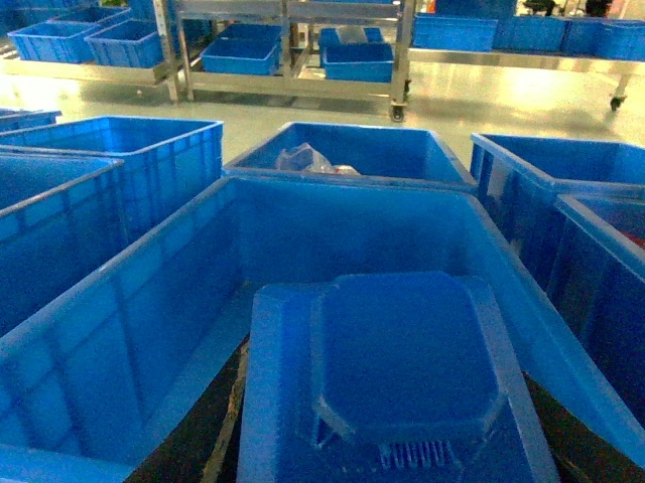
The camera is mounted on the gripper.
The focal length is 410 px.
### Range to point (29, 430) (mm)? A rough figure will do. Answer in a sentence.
It's roughly 224mm from the lens.

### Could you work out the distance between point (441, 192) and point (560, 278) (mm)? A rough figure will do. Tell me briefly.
Best guess: 175mm.

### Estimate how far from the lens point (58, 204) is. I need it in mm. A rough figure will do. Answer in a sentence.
I'd say 457mm.

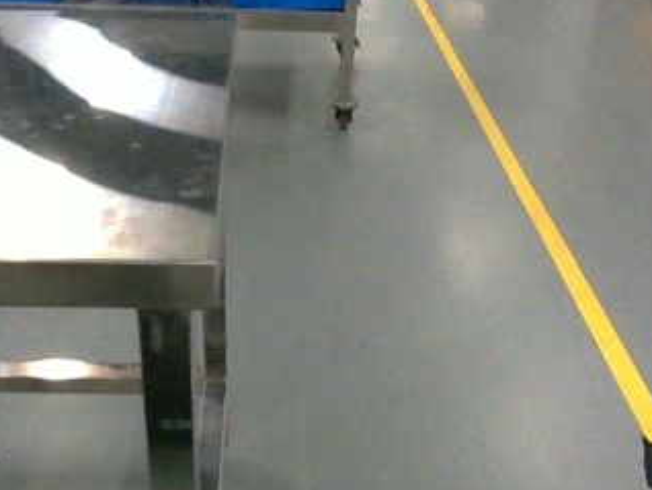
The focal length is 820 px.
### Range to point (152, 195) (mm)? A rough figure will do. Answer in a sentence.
It's roughly 610mm from the lens.

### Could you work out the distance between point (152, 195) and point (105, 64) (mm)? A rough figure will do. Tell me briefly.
Best guess: 337mm.

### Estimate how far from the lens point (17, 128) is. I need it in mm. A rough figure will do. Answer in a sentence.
I'd say 719mm.

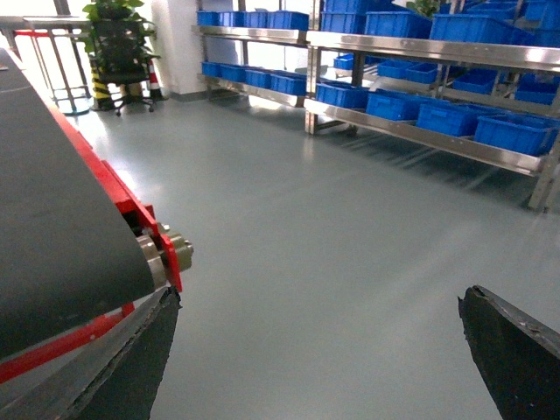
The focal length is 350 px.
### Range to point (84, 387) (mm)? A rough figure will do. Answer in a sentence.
It's roughly 64mm from the lens.

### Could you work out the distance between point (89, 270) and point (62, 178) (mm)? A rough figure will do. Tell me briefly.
Best guess: 314mm.

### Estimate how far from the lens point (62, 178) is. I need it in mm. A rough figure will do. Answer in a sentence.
I'd say 674mm.

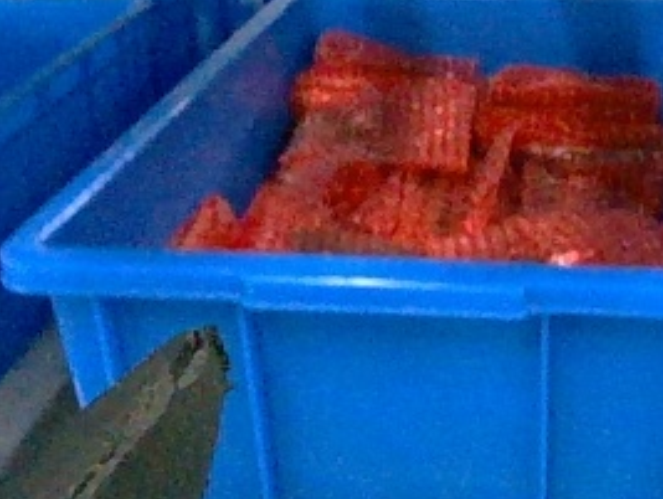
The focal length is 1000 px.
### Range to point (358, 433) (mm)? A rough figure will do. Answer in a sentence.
It's roughly 477mm from the lens.

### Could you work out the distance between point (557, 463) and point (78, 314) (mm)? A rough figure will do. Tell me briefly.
Best guess: 224mm.

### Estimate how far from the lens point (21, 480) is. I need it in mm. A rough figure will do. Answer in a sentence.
I'd say 83mm.

